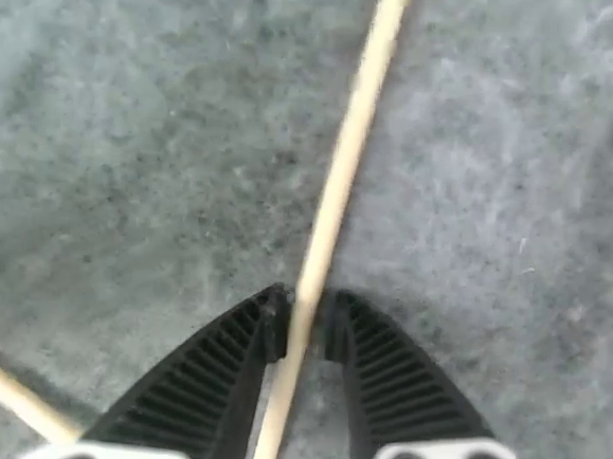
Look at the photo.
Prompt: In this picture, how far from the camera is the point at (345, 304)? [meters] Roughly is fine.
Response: 0.12 meters

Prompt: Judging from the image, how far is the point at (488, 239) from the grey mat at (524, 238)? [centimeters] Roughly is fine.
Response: 1 centimeter

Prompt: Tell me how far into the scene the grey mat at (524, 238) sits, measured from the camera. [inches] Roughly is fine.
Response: 5 inches

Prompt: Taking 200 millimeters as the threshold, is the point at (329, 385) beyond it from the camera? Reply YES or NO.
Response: NO

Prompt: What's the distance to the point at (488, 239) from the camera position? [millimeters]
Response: 118 millimeters

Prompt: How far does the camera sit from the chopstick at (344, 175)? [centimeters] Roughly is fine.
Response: 12 centimeters

